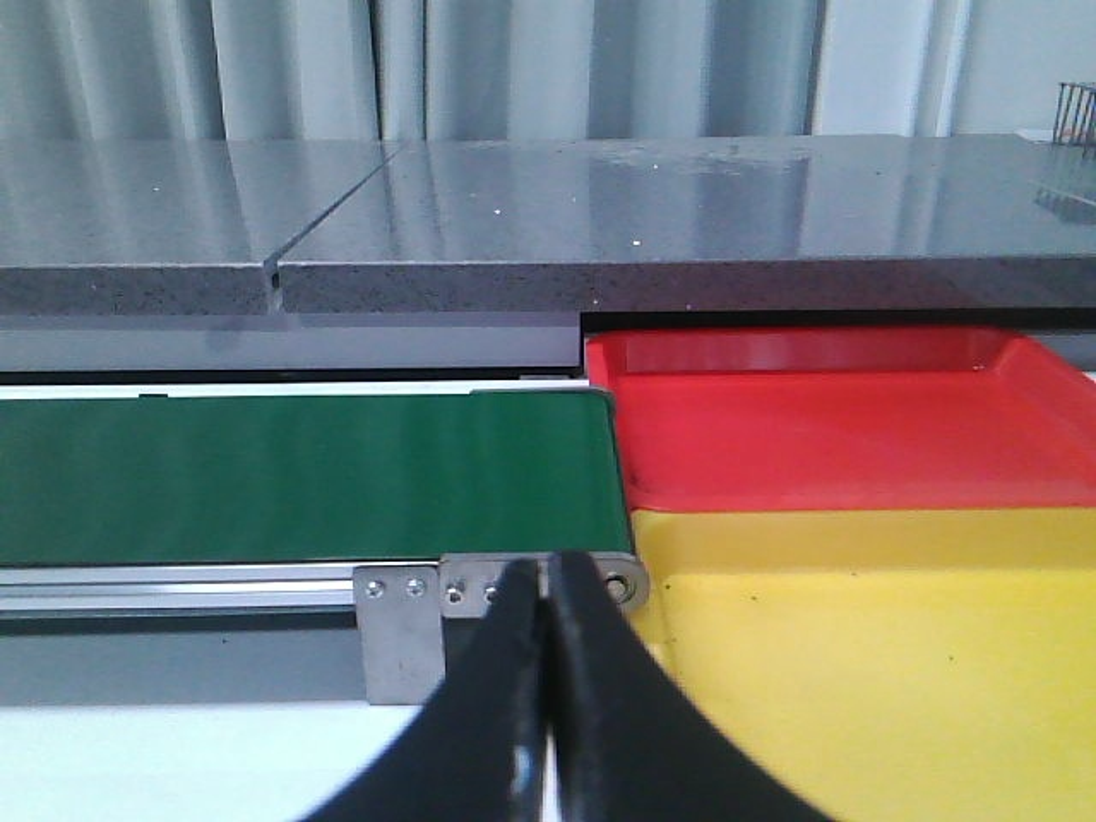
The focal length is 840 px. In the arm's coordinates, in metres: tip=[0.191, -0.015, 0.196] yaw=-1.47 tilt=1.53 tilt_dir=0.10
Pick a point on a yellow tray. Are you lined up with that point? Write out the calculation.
Yellow tray: pixel (896, 658)
Where the gripper would land if lowered vertically: below the image
Error right in the image ≈ 0.137 m
Error up in the image ≈ 0.200 m
Image right, in the arm's axes = (cos(yaw), sin(yaw)) = (cos(-1.47), sin(-1.47)) = (0.101, -0.995)
Image up, in the arm's axes = (-sin(yaw), cos(yaw)) = (0.995, 0.101)
Move = error right × image right + error up × image up = 0.137 × (0.101, -0.995) + 0.200 × (0.995, 0.101) = (0.213, -0.116) m
Goal = tip + move = (0.191, -0.015) + (0.213, -0.116) = (0.404, -0.131) m
Length of the move = √(0.213² + (-0.116)²) = 0.243 m
Lined up (within 0.02 m)? 0.243 ≥ 0.02, so no
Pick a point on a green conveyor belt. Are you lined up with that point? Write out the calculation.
Green conveyor belt: pixel (142, 480)
Where the gripper would land if lowered vertically: below the image
Error right in the image ≈ -0.191 m
Error up in the image ≈ 0.244 m
Image right, in the arm's axes = (cos(yaw), sin(yaw)) = (cos(-1.47), sin(-1.47)) = (0.101, -0.995)
Image up, in the arm's axes = (-sin(yaw), cos(yaw)) = (0.995, 0.101)
Move = error right × image right + error up × image up = -0.191 × (0.101, -0.995) + 0.244 × (0.995, 0.101) = (0.223, 0.215) m
Goal = tip + move = (0.191, -0.015) + (0.223, 0.215) = (0.414, 0.200) m
Length of the move = √(0.223² + 0.215²) = 0.310 m
Lined up (within 0.02 m)? 0.310 ≥ 0.02, so no
